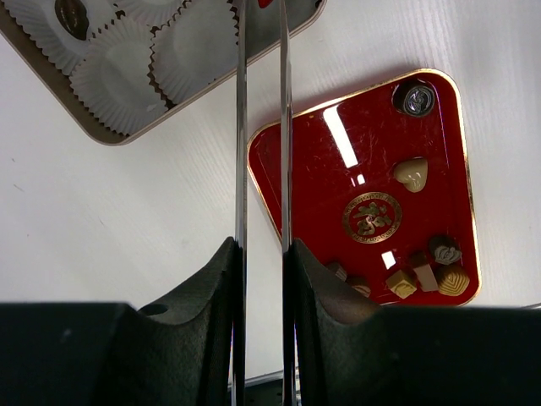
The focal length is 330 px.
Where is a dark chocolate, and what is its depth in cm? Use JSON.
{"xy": [72, 15], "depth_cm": 23.2}
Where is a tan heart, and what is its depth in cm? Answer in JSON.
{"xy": [412, 174], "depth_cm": 27.6}
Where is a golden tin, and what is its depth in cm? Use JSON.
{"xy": [110, 138], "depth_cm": 23.4}
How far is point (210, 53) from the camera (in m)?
0.226
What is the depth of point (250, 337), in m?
0.394
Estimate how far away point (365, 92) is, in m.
0.257
